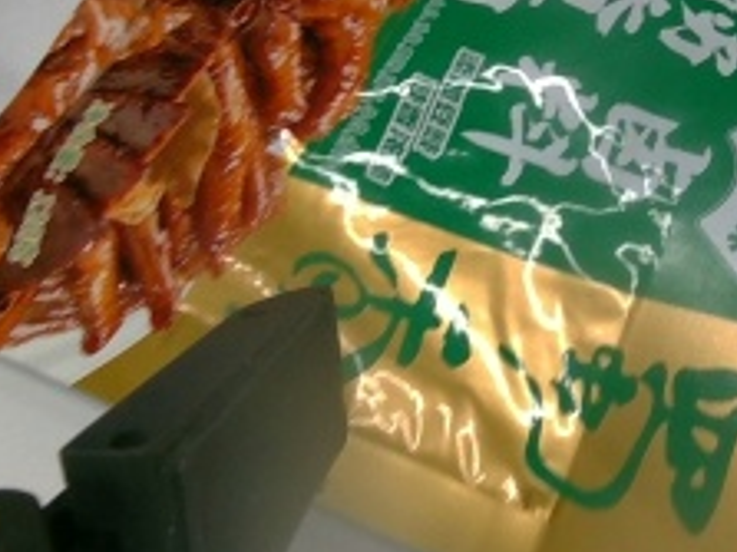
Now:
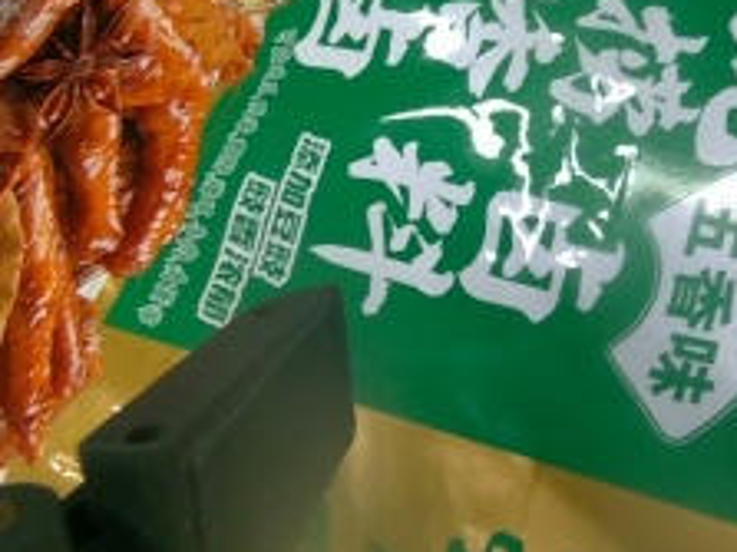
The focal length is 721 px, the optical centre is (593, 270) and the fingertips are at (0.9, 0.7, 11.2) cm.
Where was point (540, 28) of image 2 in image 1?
out of view
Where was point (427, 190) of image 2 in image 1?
[560, 98]
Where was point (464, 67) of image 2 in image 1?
[593, 13]
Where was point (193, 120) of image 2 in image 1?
[366, 32]
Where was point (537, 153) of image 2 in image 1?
[647, 80]
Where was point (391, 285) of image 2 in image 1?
[526, 165]
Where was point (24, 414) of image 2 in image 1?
[214, 239]
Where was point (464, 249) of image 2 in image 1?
[586, 143]
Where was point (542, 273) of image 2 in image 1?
[646, 164]
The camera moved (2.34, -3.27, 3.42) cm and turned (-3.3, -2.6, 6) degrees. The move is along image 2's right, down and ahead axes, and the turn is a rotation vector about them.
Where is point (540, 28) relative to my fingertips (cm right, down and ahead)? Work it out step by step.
Match in image 1: out of view, so can't triangulate
Depth ≈ 12.7 cm
Right of the camera = (x − centre x) × depth ÷ focal length = (540 − 593) × 12.7 ÷ 721 = -0.9 cm
Down from the camera = (y − centre y) × depth ÷ focal length = (28 − 270) × 12.7 ÷ 721 = -4.3 cm
From the fingertips = (right, down, depth) − fingertips = (-0.9, -4.3, 12.7) − (0.9, 0.7, 11.2) = (-1.8, -5.0, 1.5) cm
Would closing now pinch that exact spot? no
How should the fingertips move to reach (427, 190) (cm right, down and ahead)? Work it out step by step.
Match in image 1: (560, 98)
Lens distortion: small
Without the rotation = (560, 98) rotated by (3.3, 2.6, -6) degrees = (572, 57)
Shift in x = 572 − 427 = 145 px
Pixels from centre = 572 − 593 = -21 px
Depth = (focal length × move right − pixels from centre × move ahead) ÷ shift = (721 × 2.34 − (-21) × 3.42) ÷ 145 = (1687.14 − (-71.82)) ÷ 145 = 1758.96 ÷ 145 = 12.1 cm
Right of the camera = (x − centre x) × depth ÷ focal length = (427 − 593) × 12.1 ÷ 721 = -2.8 cm
Down from the camera = (y − centre y) × depth ÷ focal length = (190 − 270) × 12.1 ÷ 721 = -1.3 cm
From the fingertips = (right, down, depth) − fingertips = (-2.8, -1.3, 12.1) − (0.9, 0.7, 11.2) = (-3.7, -2.0, 0.9) cm
Would closing now pinch that exact spot? maybe
